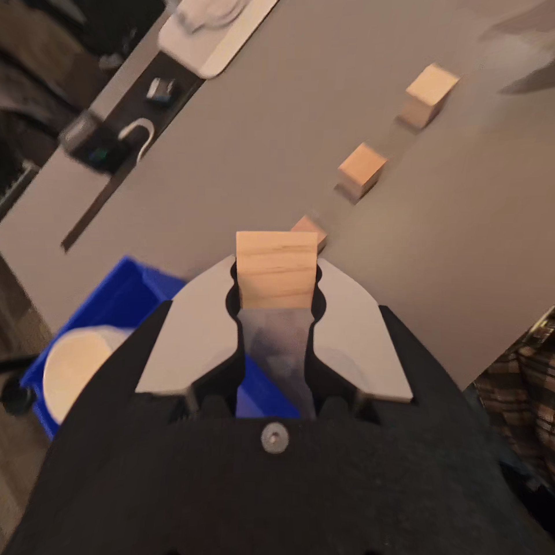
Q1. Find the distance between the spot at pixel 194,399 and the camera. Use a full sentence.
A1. The distance from the camera to the spot at pixel 194,399 is 2.5 inches.

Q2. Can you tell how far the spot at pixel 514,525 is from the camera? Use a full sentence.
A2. From where the picture was taken, the spot at pixel 514,525 is about 1.6 inches away.

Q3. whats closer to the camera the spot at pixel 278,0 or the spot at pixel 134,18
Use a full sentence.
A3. Between the spot at pixel 278,0 and the spot at pixel 134,18, the one more in the foreground is the spot at pixel 278,0.

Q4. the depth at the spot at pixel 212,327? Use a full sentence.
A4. From the lens, the spot at pixel 212,327 is about 3.2 inches away.

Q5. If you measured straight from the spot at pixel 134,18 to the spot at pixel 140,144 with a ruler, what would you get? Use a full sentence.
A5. The spot at pixel 140,144 lies at a distance from the spot at pixel 134,18 of about 39.2 inches.

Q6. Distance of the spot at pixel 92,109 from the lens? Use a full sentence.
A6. The z-distance from the camera to the spot at pixel 92,109 is 17.6 inches.

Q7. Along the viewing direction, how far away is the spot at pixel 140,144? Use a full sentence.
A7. Looking through the camera, the spot at pixel 140,144 is about 16.2 inches away.

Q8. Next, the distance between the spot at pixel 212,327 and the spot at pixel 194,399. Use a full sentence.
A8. Between the spot at pixel 212,327 and the spot at pixel 194,399, the distance is 0.9 inches.

